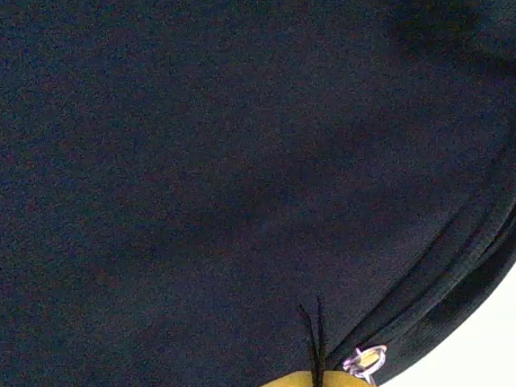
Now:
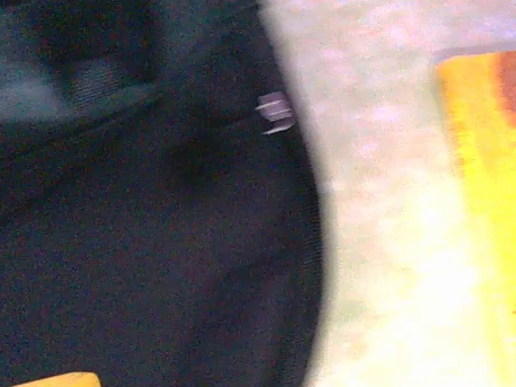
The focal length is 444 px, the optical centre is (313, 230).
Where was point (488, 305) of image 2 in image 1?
out of view
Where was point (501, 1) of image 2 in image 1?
out of view
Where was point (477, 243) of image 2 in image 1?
out of view
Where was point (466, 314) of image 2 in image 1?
out of view
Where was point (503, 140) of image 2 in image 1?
out of view
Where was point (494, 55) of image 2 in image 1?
out of view
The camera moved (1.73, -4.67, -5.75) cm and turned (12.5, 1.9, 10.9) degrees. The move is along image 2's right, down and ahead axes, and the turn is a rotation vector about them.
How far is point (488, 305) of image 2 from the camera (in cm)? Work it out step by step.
In image 1: out of view, so can't triangulate
Depth by eye ~ 26.9 cm
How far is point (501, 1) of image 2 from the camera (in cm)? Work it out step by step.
In image 1: out of view, so can't triangulate
Depth by eye ~ 30.1 cm
